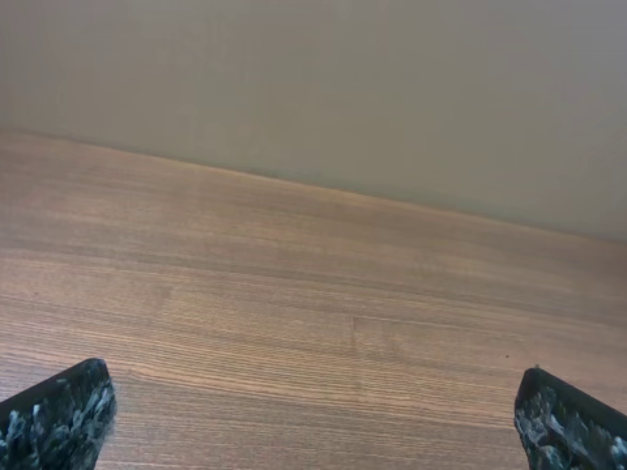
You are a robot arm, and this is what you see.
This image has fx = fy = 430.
* **sensor-to-plain wall @ x=333, y=78 distance:** 56.1 cm
* **pixel x=111, y=158 observed depth:** 56.5 cm
* **camera distance difference pixel x=327, y=94 vs pixel x=450, y=294:** 12.2 cm
* **pixel x=519, y=364 z distance from camera:** 37.5 cm
* **pixel x=272, y=118 distance from viewpoint:** 58.6 cm
* **depth at pixel x=486, y=392:** 33.9 cm
